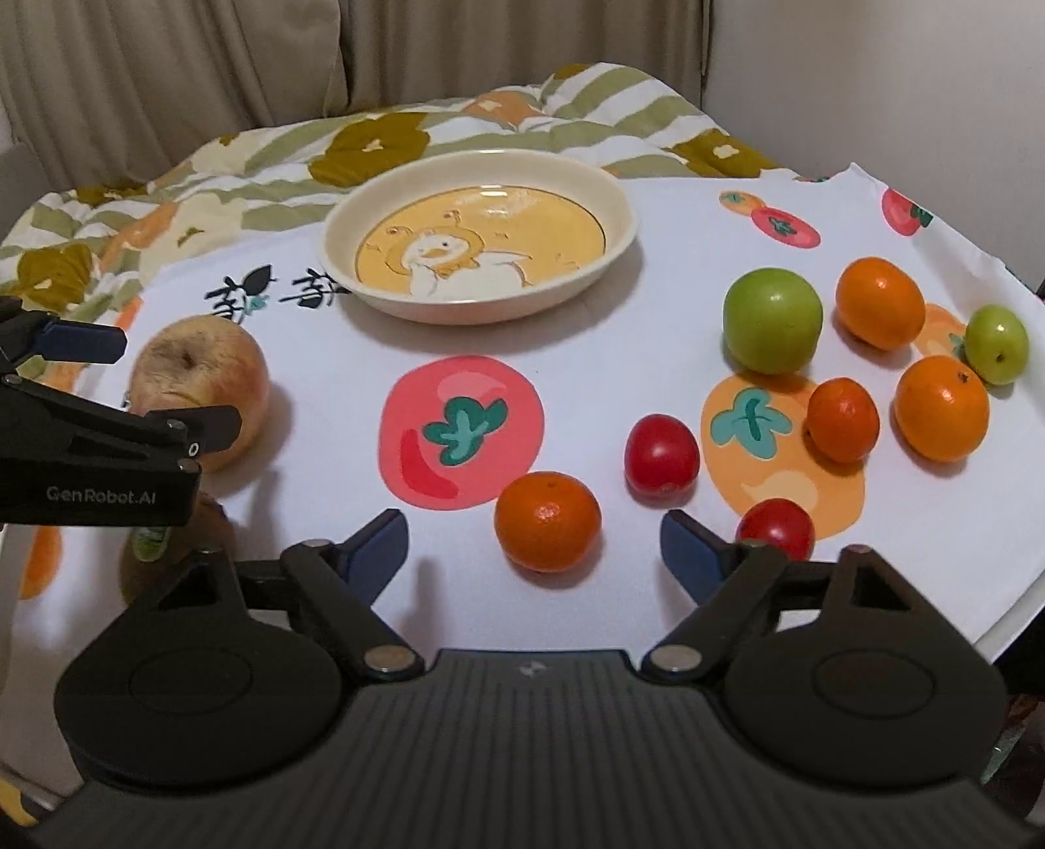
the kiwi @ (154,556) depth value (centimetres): 13.3
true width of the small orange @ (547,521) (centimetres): 3.6
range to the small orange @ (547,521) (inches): 6.1
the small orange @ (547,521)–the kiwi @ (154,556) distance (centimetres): 14.6
